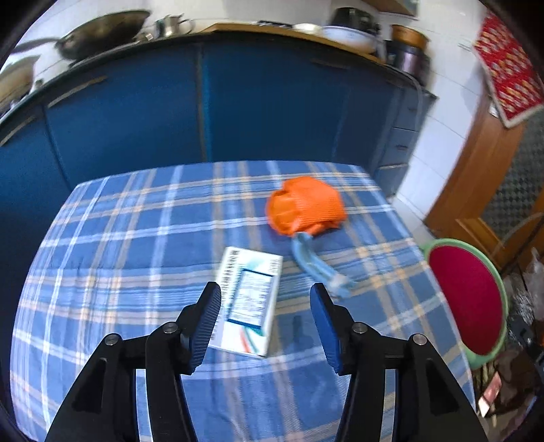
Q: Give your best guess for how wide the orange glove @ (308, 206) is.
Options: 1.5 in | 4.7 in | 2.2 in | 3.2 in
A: 3.2 in
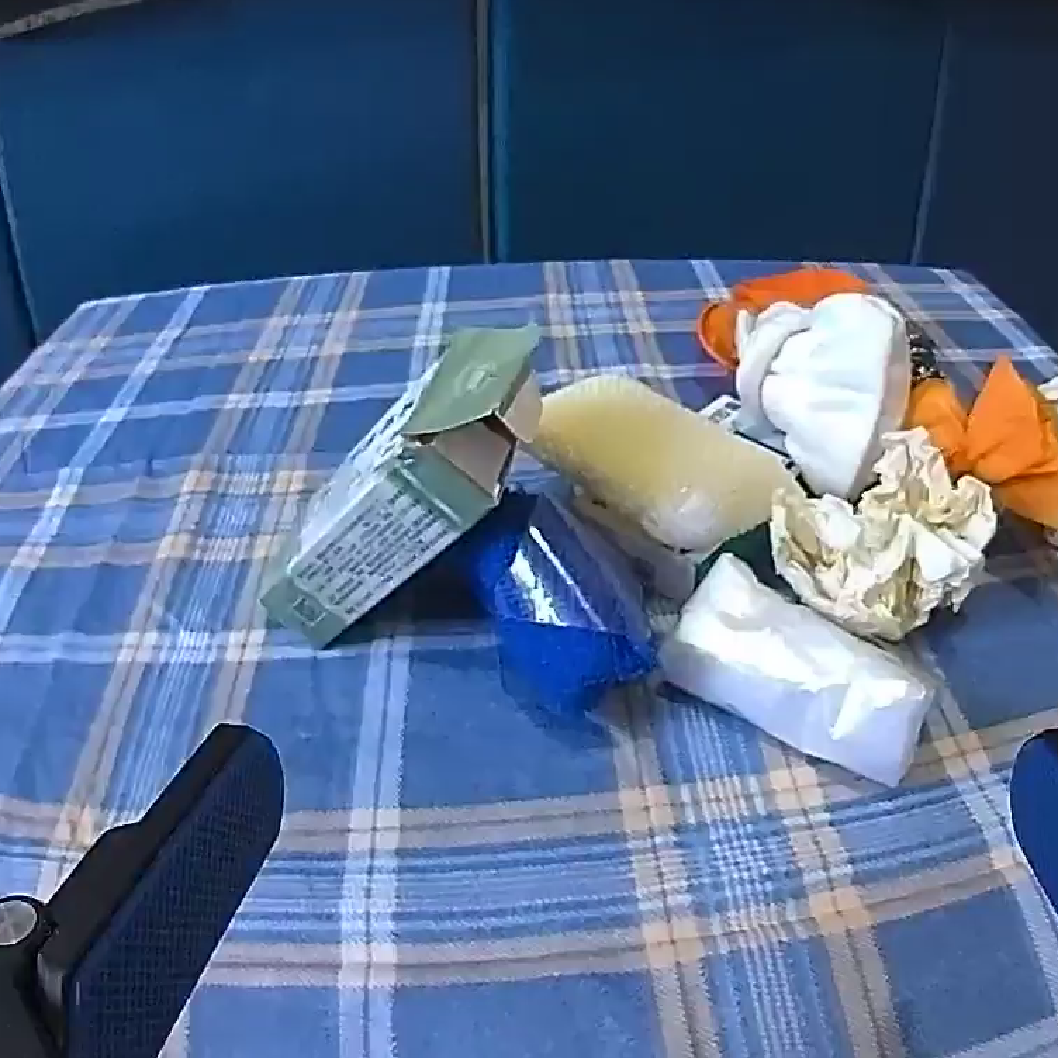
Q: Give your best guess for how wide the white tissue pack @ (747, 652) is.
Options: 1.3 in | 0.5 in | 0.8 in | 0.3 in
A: 1.3 in
